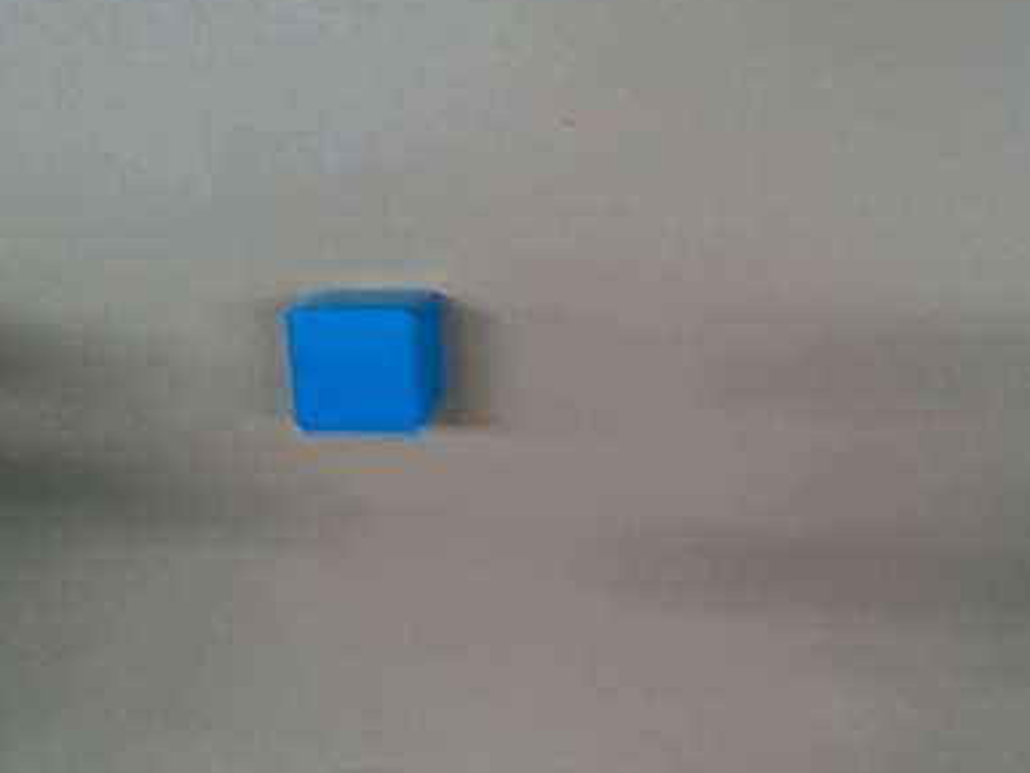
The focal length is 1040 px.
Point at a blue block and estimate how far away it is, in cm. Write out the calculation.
Location: (365, 351)
Endpoints: (290, 362), (445, 362)
Span in pixels = 445 − 290 = 155 px
Real span ≈ 6.1 cm
Distance = focal length × real span / span in pixels = 1040 × 6.1 / 155 = 40.9 cm
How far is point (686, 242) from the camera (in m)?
0.424
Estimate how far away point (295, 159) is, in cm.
42.0
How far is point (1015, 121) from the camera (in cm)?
40.4
